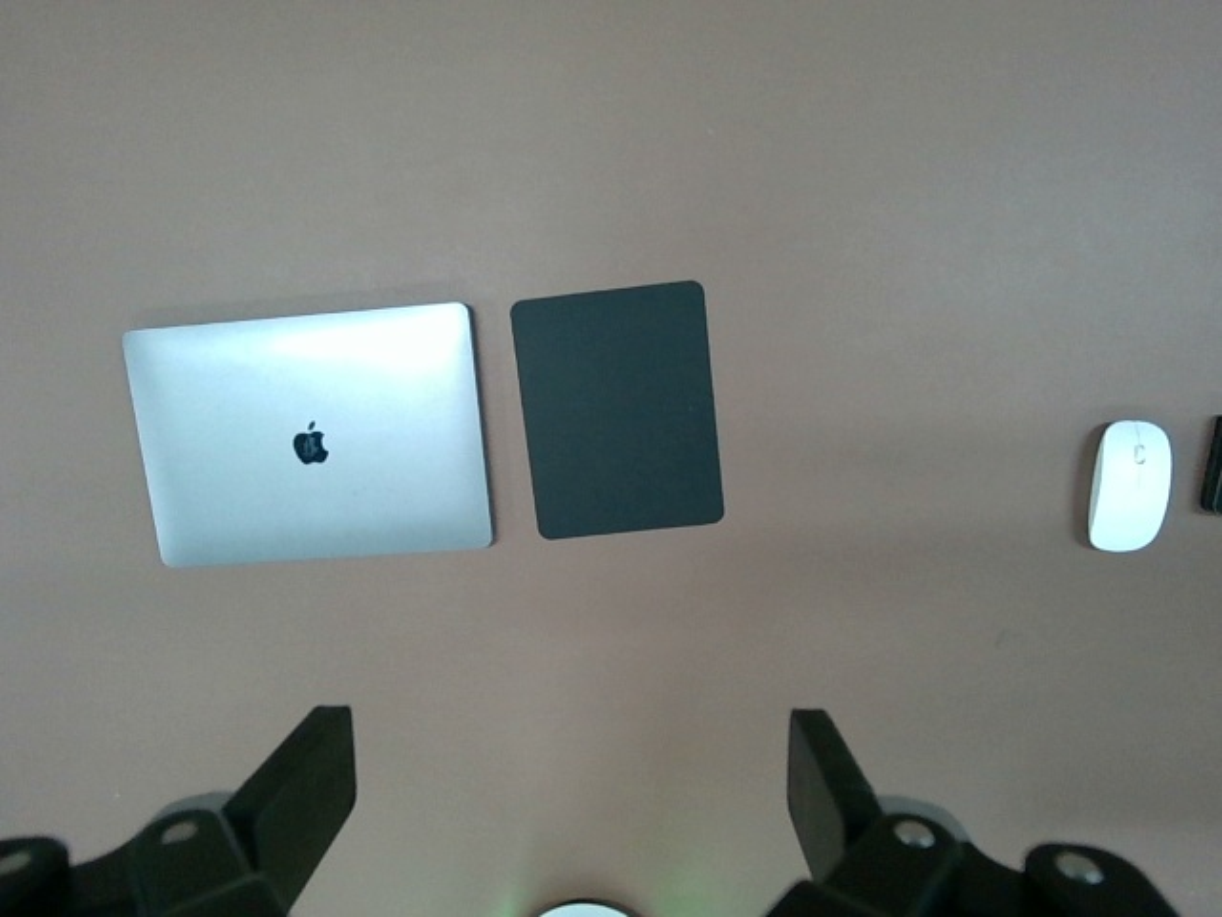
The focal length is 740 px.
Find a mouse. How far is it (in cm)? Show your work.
Pixel: (1131, 484)
Edge pixels: (1122, 552), (1140, 421)
Size in the image = √((1140 - 1122)² + (552 - 421)²) = 132 px
True size ≈ 11.3 cm
Distance = focal length × true size / size in the image = 740 × 11.3 / 132 = 63.3 cm
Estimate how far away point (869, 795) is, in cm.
11.9
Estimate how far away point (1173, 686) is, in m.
0.66
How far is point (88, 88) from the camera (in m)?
0.61
